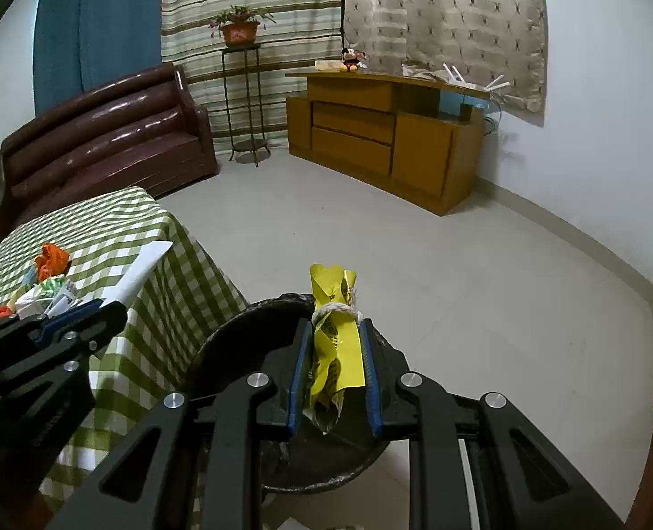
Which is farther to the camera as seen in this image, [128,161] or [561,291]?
[128,161]

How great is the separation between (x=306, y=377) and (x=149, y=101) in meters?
2.299

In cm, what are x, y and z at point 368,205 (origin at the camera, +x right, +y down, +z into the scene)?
(20.8, -29.9, 135.0)

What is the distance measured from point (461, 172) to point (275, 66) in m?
1.521

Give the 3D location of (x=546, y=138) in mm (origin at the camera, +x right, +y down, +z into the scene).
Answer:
(1109, -637, 951)

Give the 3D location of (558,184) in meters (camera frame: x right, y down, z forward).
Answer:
(1.212, -0.419, 1.019)

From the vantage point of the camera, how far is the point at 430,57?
116.1 cm

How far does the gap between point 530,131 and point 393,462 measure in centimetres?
153.8

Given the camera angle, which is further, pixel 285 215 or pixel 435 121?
pixel 285 215

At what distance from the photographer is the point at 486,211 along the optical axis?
1.313m

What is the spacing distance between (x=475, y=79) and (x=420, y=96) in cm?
35.0

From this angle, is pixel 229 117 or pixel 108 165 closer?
pixel 108 165

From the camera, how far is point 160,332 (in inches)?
7.74

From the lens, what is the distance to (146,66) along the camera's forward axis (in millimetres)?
1383

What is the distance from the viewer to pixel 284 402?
70mm

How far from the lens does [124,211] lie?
31.5 cm

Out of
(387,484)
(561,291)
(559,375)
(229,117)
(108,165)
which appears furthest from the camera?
(229,117)

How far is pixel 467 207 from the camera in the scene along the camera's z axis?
134.5cm

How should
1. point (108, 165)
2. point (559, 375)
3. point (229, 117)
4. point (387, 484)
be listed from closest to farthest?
point (387, 484), point (559, 375), point (108, 165), point (229, 117)

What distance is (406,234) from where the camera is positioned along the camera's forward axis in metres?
1.160

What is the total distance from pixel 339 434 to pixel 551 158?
5.038 ft

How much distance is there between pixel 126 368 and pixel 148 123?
2132 mm

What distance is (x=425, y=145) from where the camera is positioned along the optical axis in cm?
110.3
